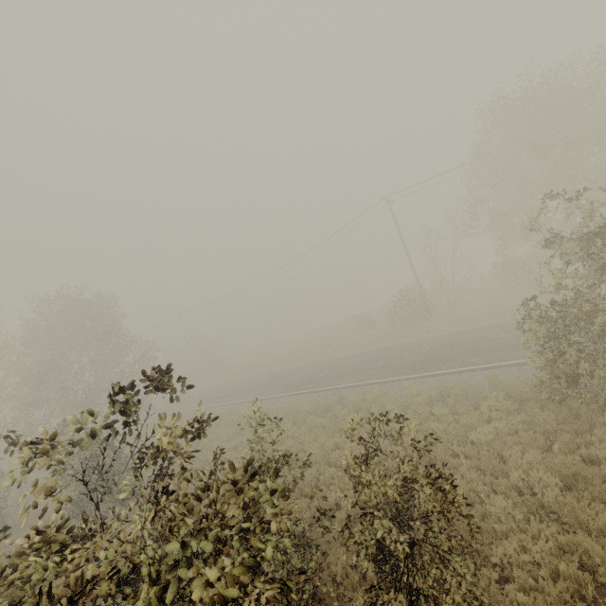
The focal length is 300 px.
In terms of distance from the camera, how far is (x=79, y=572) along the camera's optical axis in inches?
94.7

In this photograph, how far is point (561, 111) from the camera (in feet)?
59.4

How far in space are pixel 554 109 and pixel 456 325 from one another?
1467 cm

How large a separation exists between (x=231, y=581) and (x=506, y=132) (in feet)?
91.2

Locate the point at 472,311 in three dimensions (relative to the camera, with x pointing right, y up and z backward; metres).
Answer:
(13.69, -0.65, -24.55)

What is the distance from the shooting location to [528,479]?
7066mm

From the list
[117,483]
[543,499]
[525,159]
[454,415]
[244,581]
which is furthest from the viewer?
[525,159]

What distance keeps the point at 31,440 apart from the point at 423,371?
16.3 m

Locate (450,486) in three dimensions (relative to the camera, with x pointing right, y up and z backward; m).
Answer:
(1.94, -2.41, -3.99)

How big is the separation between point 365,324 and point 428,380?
2007 cm

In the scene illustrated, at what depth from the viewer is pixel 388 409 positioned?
13281mm

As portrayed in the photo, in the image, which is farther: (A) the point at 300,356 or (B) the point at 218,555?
(A) the point at 300,356

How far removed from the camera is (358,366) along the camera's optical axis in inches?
843

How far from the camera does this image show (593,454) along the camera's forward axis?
7363 millimetres

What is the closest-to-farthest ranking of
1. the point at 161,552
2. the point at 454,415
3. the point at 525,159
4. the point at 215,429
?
1. the point at 161,552
2. the point at 454,415
3. the point at 215,429
4. the point at 525,159

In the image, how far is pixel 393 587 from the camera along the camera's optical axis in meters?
4.34

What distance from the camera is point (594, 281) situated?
8.54 meters

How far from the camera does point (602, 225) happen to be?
823cm

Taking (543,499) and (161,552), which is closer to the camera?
(161,552)

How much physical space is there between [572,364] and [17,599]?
1172 centimetres

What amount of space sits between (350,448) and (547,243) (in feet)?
31.6

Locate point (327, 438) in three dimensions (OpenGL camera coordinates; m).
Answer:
(1.04, -5.85, -13.04)

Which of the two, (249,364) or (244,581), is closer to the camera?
(244,581)
